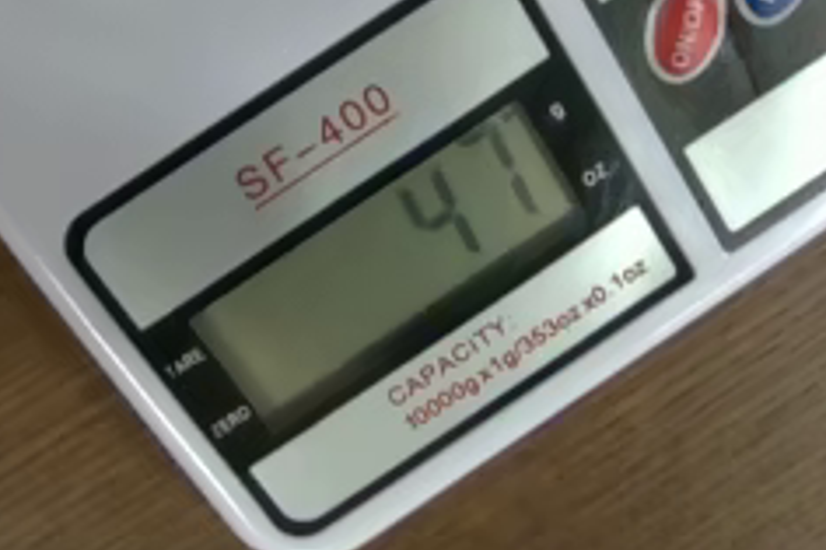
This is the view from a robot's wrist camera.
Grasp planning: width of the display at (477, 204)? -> Approx. 0.7in
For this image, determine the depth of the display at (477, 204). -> Approx. 6.0in
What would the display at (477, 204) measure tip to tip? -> Approx. 2.0in
